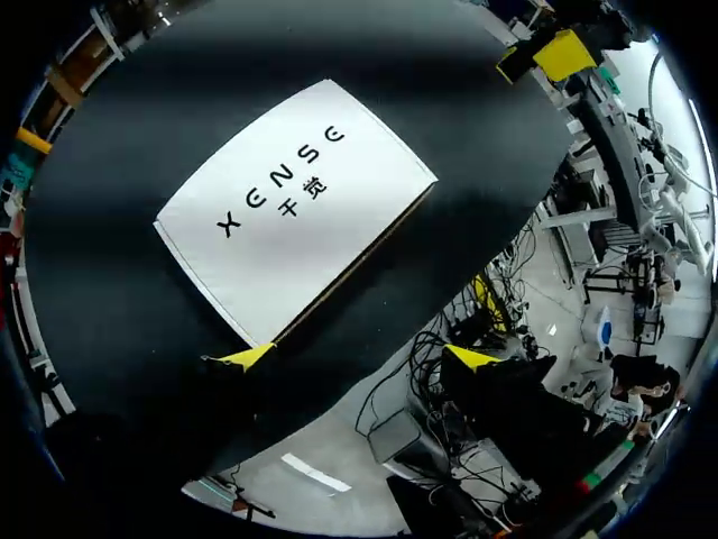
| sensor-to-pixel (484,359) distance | 80 millimetres |
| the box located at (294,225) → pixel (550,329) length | 1927 millimetres |
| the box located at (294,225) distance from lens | 160 millimetres |
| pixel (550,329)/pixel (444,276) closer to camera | pixel (444,276) |
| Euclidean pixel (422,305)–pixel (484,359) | 143 millimetres |
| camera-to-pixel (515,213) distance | 254 millimetres |
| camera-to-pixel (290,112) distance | 162 millimetres |
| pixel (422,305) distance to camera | 222 millimetres |
